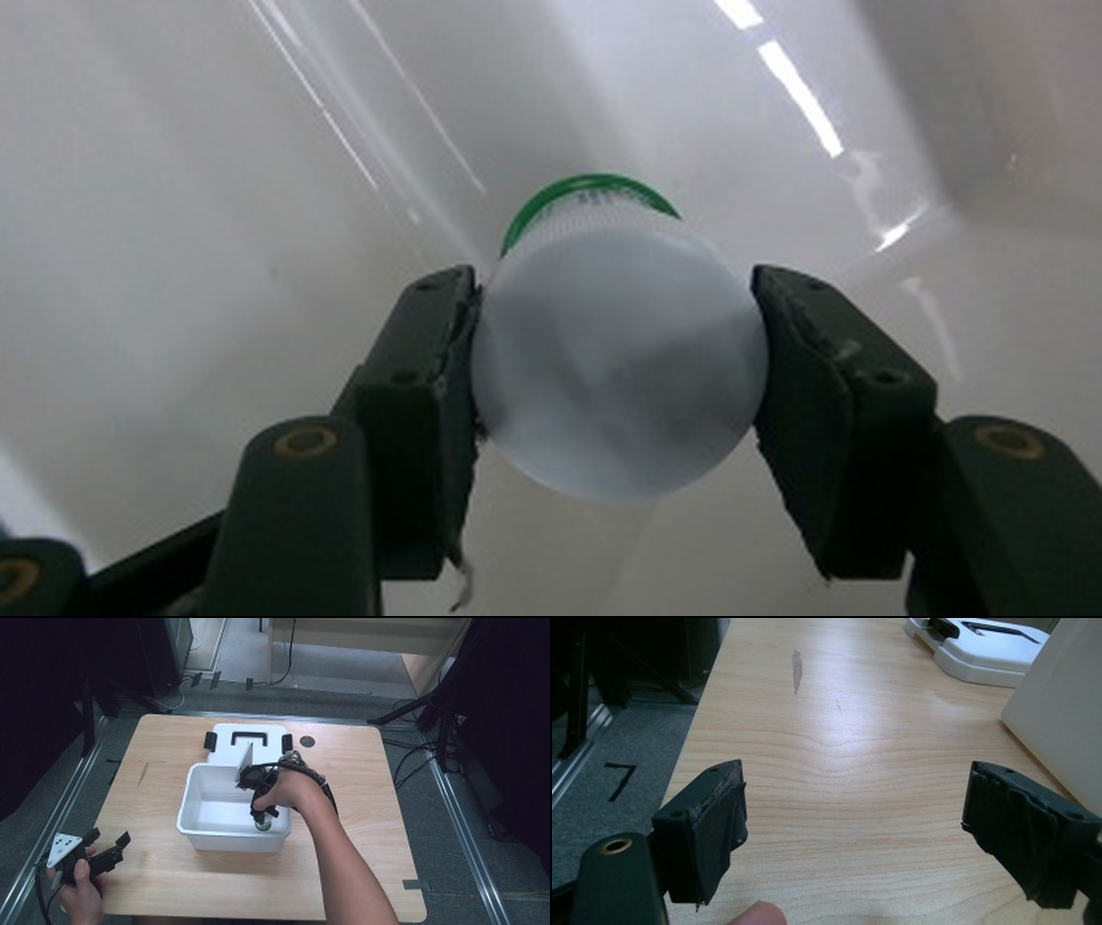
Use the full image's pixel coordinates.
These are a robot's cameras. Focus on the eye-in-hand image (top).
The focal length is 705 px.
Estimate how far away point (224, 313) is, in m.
0.13
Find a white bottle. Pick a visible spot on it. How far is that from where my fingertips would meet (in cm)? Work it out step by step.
Where the fingertips would meet: at (613, 326), depth ≈ 11.2 cm
White bottle: at (618, 362), depth ≈ 8.7 cm
Forward = object depth - fingertip depth = 8.7 - 11.2 = -2.5 cm
Right of the fingertips ≈ -0.1 cm
Down from the fingertips ≈ 0.3 cm
Distance = √(forward² + right² + down²) = √((-2.5)² + (-0.1)² + 0.3²) = 2.5 cm
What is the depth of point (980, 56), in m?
0.17
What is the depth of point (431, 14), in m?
0.18
